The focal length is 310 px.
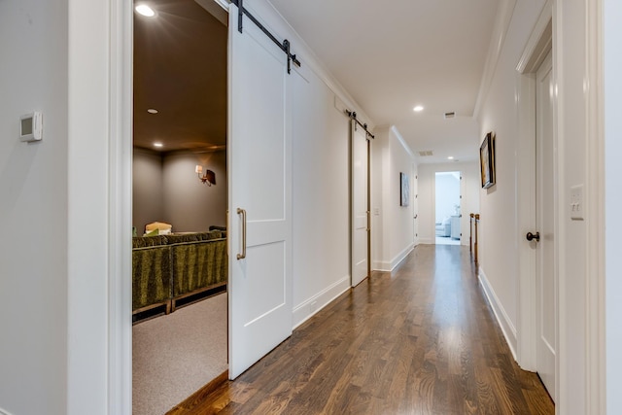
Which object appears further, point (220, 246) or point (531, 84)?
point (220, 246)

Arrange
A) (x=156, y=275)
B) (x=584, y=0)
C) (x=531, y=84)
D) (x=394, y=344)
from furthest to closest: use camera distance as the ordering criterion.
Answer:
(x=156, y=275) > (x=394, y=344) > (x=531, y=84) > (x=584, y=0)

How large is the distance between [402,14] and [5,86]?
249cm

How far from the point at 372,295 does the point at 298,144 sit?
209 centimetres

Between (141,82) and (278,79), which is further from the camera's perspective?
(141,82)

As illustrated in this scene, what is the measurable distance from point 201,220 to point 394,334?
20.2 ft

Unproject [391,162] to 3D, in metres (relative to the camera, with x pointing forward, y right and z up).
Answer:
(5.48, 1.42, 0.79)

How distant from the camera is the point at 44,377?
1240 millimetres

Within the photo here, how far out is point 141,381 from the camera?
1854 mm

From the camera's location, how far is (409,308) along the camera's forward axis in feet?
10.7

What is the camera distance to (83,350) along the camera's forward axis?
117 centimetres

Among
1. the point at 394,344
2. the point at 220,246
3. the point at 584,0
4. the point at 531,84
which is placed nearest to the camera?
the point at 584,0

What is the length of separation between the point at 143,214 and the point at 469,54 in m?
7.43

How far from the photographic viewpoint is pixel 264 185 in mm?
2221

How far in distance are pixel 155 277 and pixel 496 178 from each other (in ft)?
11.6

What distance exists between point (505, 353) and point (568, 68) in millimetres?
1914

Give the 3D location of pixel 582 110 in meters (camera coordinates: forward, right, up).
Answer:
(1.04, 0.91, 0.33)

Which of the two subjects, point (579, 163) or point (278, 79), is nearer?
point (579, 163)

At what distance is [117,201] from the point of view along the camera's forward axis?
1248 millimetres

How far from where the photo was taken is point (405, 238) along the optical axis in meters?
7.32

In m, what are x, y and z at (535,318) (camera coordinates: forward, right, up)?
(1.91, 1.39, -0.68)

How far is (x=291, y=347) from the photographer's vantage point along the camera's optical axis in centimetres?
234

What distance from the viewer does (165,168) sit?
26.2 feet
